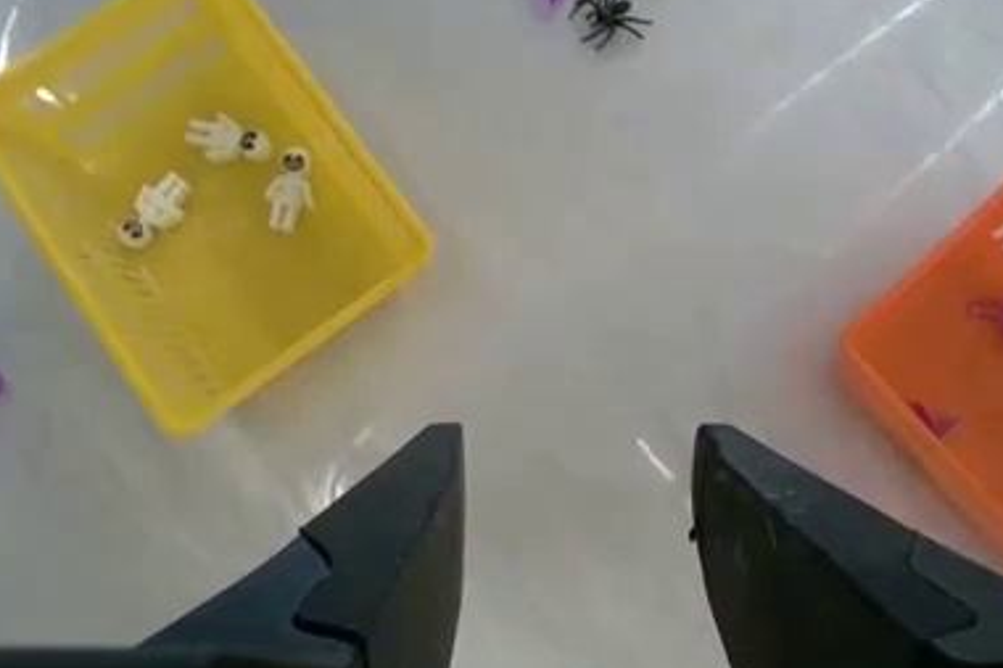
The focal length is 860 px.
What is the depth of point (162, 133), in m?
0.360
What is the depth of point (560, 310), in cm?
35.7
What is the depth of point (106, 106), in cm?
34.7
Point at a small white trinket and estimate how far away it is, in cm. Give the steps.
Position in the image: (233, 143)
Edges: (186, 138), (267, 138)
Span in pixels = 267 - 186 = 81 px
True span ≈ 3.4 cm
Depth = focal length * true span / span in pixels = 860 * 3.4 / 81 = 36.1 cm
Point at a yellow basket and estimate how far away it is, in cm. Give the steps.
Position in the image: (215, 304)
Edges: (77, 24), (309, 349)
Span in pixels = sqrt((309 - 77)^2 + (349 - 24)^2) = 399 px
True span ≈ 14.7 cm
Depth = focal length * true span / span in pixels = 860 * 14.7 / 399 = 31.7 cm
